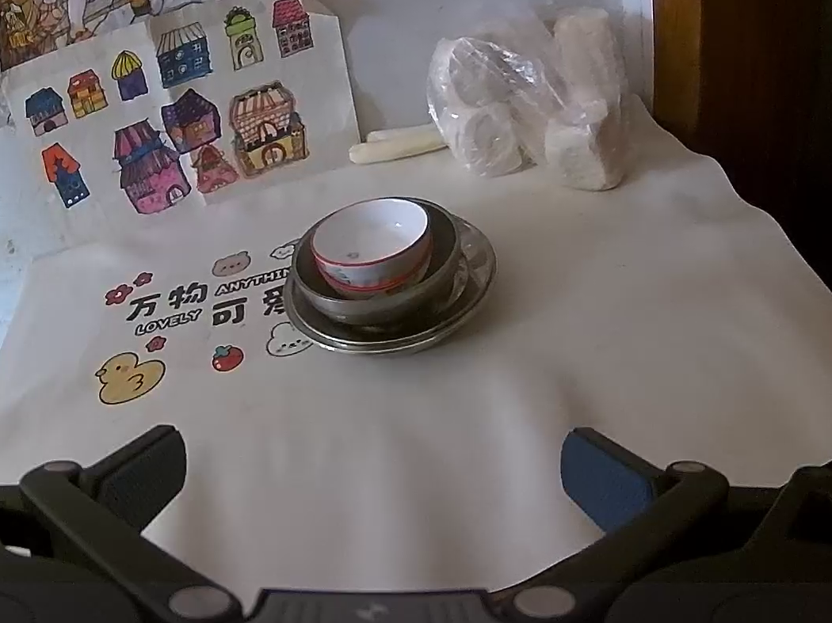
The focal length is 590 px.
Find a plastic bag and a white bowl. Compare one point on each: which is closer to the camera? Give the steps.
Plastic bag: at (517, 96), depth ~ 53.5 cm
White bowl: at (368, 245), depth ~ 43.0 cm
Depths: 43.0 < 53.5
Closer to the camera: white bowl
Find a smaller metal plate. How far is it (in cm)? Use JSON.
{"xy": [478, 271], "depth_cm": 43.3}
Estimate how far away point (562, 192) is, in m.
0.541
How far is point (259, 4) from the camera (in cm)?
54.2
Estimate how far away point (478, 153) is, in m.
0.571
